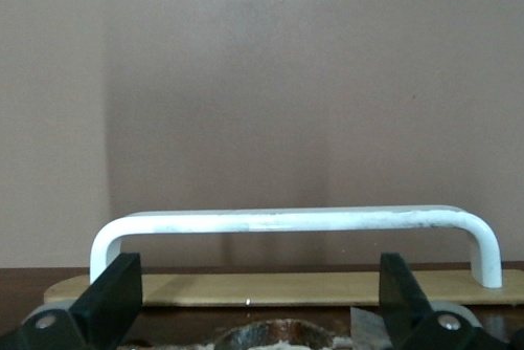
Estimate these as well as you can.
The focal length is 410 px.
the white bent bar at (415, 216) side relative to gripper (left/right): right
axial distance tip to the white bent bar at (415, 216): 0.026 metres
